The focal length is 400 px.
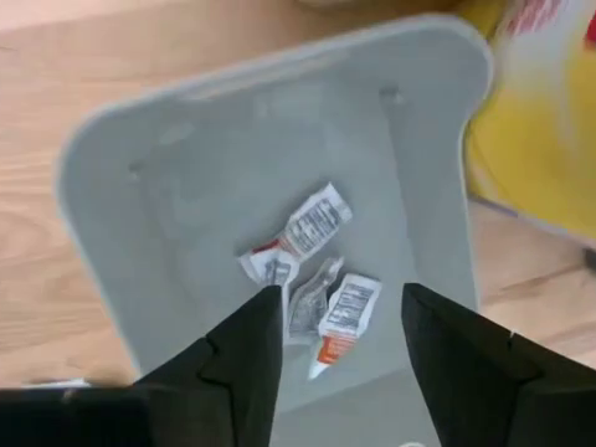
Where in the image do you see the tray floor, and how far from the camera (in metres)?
(201, 175), 0.194 metres

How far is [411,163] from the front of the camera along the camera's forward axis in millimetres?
194

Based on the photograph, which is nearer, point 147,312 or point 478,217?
point 147,312

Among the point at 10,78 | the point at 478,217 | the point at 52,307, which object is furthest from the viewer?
the point at 478,217

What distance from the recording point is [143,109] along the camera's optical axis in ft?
0.38

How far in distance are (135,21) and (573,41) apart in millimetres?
162

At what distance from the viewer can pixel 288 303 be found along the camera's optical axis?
0.22 meters

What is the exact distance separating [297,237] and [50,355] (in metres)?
0.14

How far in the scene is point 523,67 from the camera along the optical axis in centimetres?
12.4

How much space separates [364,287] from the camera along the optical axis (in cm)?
22.6

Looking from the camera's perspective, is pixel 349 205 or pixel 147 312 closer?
pixel 147 312

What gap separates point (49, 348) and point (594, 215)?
0.24m

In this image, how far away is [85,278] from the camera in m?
0.20

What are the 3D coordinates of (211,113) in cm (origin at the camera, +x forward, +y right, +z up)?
(18.6, -4.0, 5.1)

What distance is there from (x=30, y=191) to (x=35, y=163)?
1.4 cm

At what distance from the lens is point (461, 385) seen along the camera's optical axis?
7.4cm

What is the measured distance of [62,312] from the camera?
0.659ft

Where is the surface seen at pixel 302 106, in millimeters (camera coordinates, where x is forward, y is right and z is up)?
(193, 2, 56)
